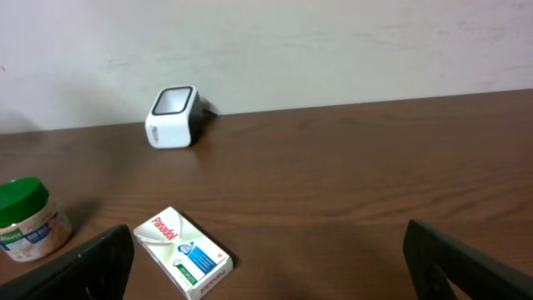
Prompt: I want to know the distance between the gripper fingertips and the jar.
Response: Approximately 33.8 centimeters.

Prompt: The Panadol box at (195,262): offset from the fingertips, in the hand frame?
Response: Left by 6.7 centimeters, then down by 13.7 centimeters, then forward by 11.9 centimeters.

